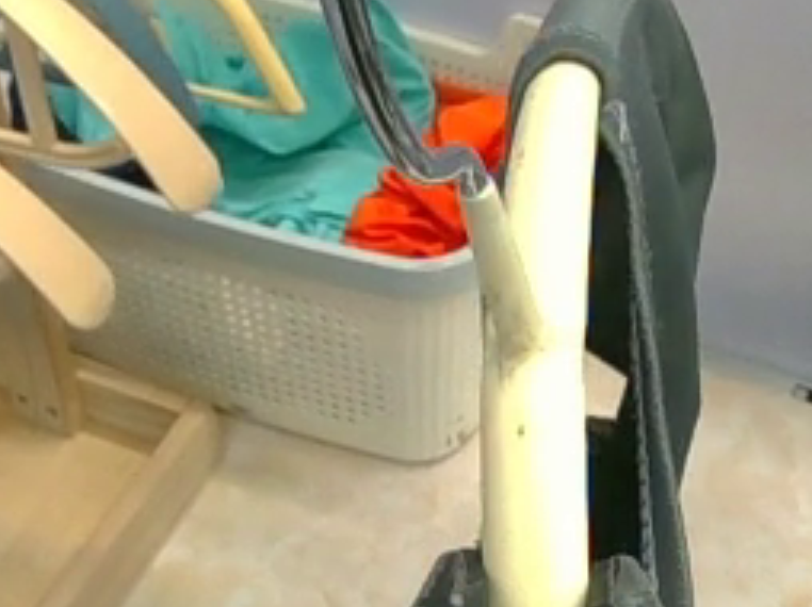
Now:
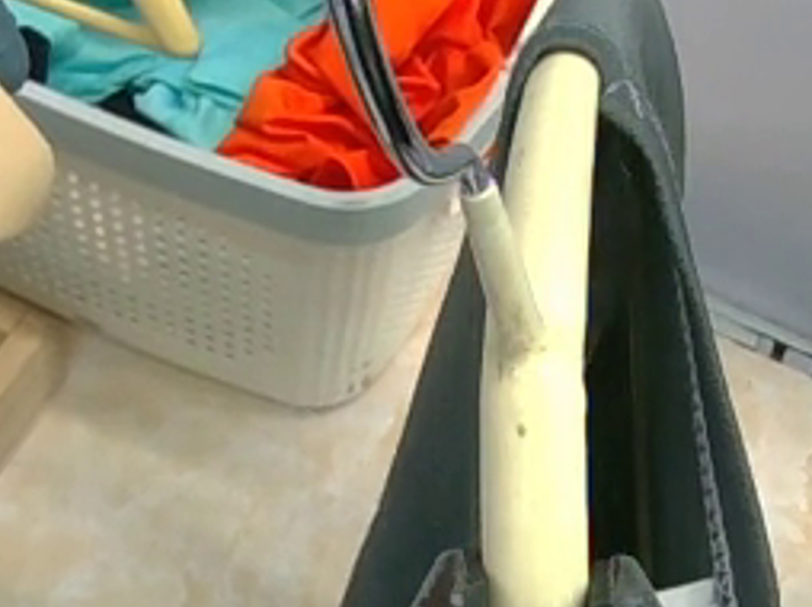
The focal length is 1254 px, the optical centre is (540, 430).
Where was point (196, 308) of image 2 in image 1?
[322, 379]
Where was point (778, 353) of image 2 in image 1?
out of view
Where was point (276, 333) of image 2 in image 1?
[385, 392]
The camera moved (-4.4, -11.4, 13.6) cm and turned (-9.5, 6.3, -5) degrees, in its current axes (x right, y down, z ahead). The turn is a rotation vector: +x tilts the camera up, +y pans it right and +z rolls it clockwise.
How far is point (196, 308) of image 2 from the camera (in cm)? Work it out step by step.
Match in image 1: (322, 379)
Lens distortion: small
Without the rotation = (322, 379) rotated by (9.5, -6.3, 5) degrees = (185, 137)
Parallax in y = 137 - 308 = -171 px
Pixels from centre = 137 - 430 = -293 px
Depth = (focal length × move down - pixels from centre × move ahead) / parallax = (1254 × (-11.4) - (-293) × 13.6) / (-171) = (-14295.6 - (-3984.8)) / (-171) = -10310.8 / (-171) = 60.3 cm
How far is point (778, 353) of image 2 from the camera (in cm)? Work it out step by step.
Match in image 1: out of view, so can't triangulate
Depth ≈ 79.2 cm
